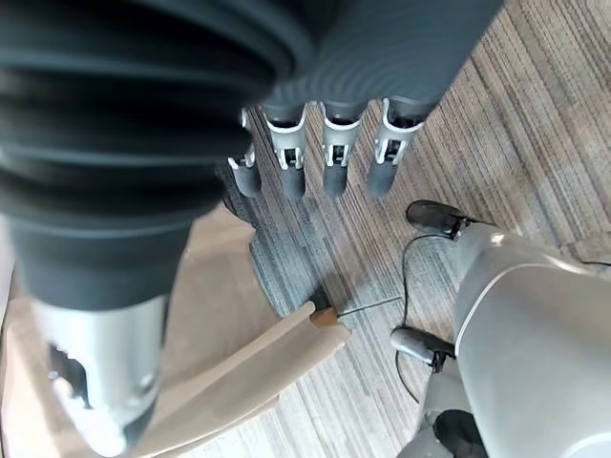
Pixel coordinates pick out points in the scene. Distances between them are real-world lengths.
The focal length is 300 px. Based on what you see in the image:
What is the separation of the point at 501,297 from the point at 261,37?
0.25 m

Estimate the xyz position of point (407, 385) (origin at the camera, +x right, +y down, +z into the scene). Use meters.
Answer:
(0.281, 0.344, 0.731)

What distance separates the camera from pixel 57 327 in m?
0.06

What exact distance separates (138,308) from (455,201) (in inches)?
27.47

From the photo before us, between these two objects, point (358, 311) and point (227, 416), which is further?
point (358, 311)

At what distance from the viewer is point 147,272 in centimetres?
6.1

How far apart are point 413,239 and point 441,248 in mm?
59

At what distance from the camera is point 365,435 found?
2.621 ft

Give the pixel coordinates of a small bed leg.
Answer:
(323, 314)

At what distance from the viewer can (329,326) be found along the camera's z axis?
25.99 inches

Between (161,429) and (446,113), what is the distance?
0.74 metres

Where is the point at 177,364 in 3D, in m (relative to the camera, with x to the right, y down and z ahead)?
(-0.162, 0.173, 0.429)

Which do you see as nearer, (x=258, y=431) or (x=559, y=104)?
(x=559, y=104)

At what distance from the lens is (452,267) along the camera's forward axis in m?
0.65

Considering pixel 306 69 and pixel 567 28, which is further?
pixel 567 28

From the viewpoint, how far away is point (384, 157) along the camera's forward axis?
140 mm

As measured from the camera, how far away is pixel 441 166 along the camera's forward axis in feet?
2.11

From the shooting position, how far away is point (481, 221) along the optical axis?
606 mm
